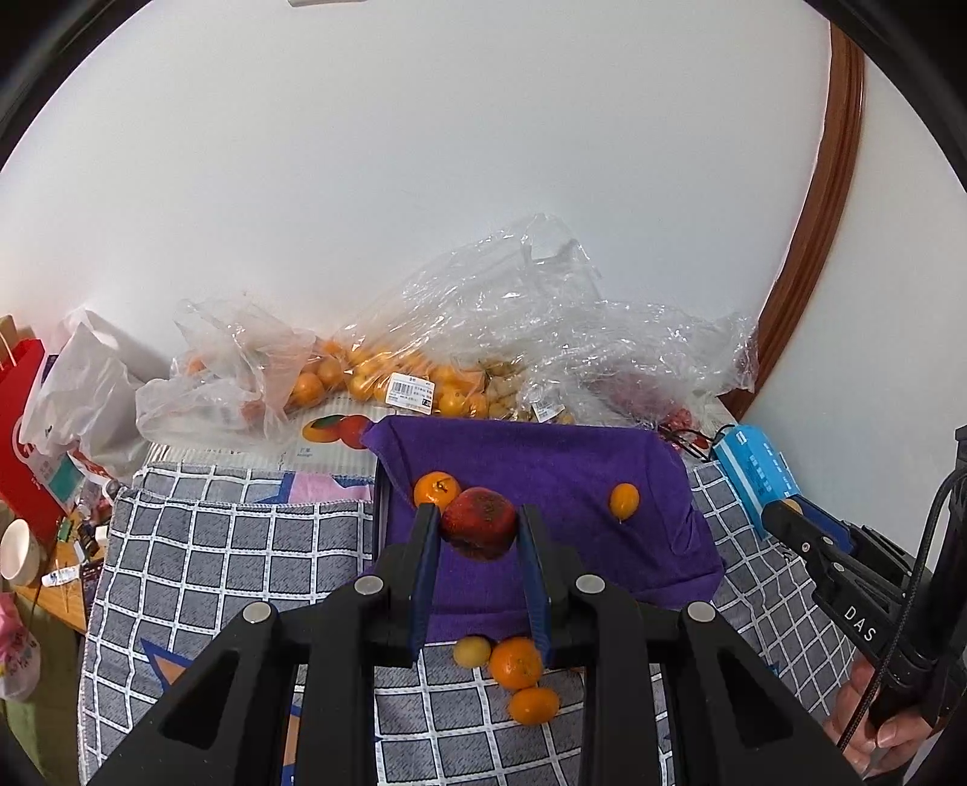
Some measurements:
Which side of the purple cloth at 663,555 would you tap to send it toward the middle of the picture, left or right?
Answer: right
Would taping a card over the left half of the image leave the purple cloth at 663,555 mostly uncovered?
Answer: yes
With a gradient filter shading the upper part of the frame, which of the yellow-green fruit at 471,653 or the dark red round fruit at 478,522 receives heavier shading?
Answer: the dark red round fruit
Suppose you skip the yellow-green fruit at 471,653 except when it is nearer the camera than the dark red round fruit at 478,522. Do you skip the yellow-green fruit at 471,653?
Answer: yes
